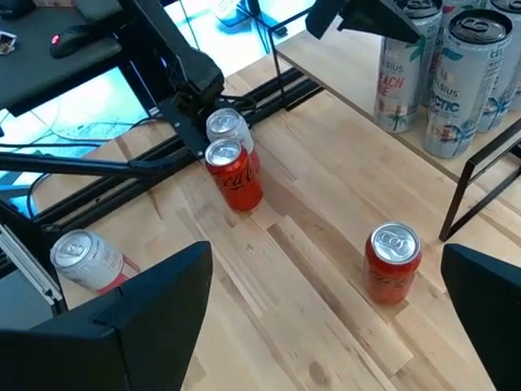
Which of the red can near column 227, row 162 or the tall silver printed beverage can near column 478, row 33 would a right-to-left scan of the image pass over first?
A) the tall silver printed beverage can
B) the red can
A
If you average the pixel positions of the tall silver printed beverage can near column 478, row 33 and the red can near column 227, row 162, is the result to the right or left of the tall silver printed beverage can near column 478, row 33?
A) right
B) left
B
